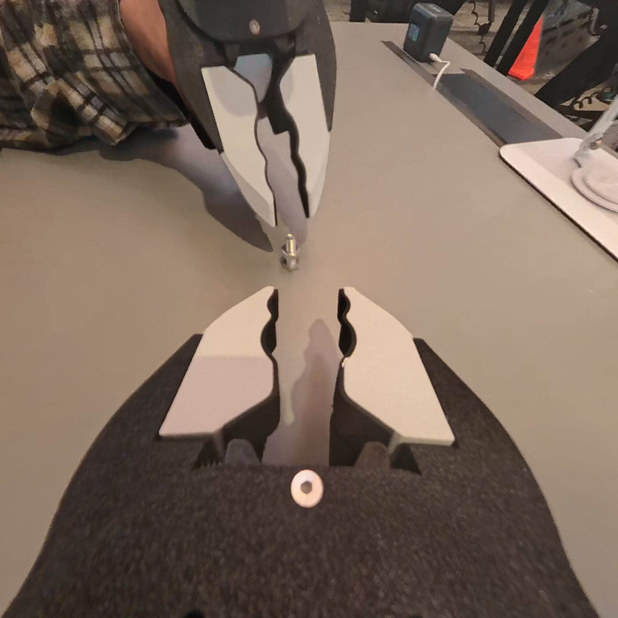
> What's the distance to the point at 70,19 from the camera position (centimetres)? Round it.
20 cm.
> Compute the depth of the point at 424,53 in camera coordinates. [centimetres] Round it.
48 cm.
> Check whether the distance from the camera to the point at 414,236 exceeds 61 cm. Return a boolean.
False
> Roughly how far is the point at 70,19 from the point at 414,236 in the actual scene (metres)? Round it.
0.33 m.
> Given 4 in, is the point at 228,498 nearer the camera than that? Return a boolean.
True
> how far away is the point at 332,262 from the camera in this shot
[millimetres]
228 mm.
